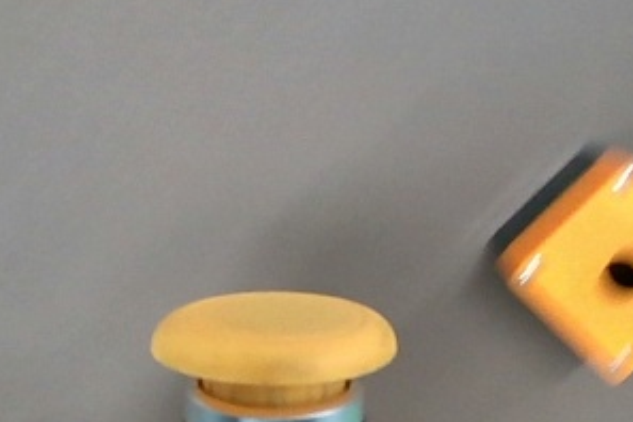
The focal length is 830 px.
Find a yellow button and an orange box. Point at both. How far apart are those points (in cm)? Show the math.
Yellow button: at (261, 348), depth ≈ 12.8 cm
Orange box: at (606, 252), depth ≈ 37.6 cm
Difference across the image ≈ 13.8 cm
Depth difference = 37.6 − 12.8 = 24.8 cm
Straight-line distance = √(difference across the image² + depth difference²) = √(13.8² + 24.8²) = 28.4 cm
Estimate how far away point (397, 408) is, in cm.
46.3
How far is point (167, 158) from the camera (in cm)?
42.7
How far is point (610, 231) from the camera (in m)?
0.374
